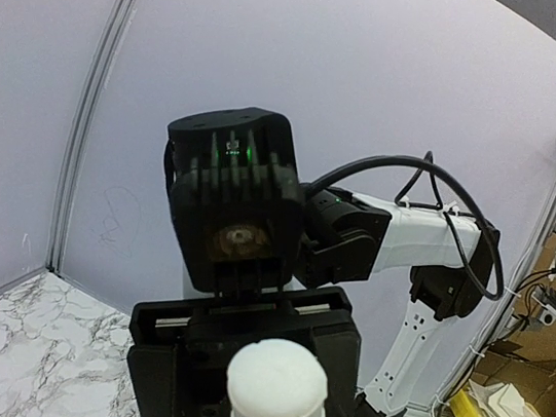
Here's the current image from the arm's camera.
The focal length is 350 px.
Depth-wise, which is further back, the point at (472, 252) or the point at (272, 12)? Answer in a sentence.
In terms of distance to the camera, between the point at (472, 252) and the point at (272, 12) the larger belongs to the point at (272, 12).

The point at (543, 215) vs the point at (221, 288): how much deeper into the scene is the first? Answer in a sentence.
From the camera, the point at (543, 215) is more distant than the point at (221, 288) by 48.9 centimetres.

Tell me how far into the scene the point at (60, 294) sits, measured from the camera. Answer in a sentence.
From the lens, the point at (60, 294) is about 63.4 centimetres away.

